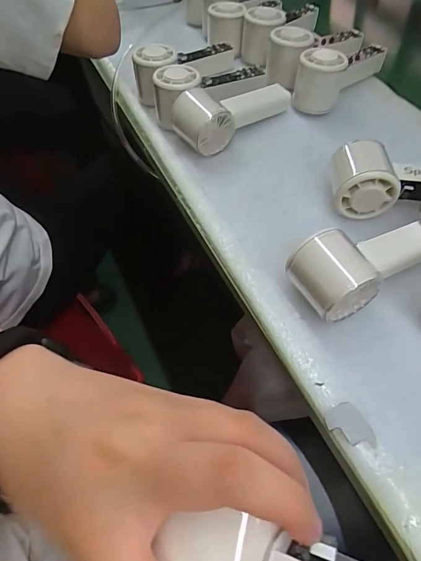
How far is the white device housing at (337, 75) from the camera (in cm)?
49.0
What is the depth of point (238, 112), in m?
0.425
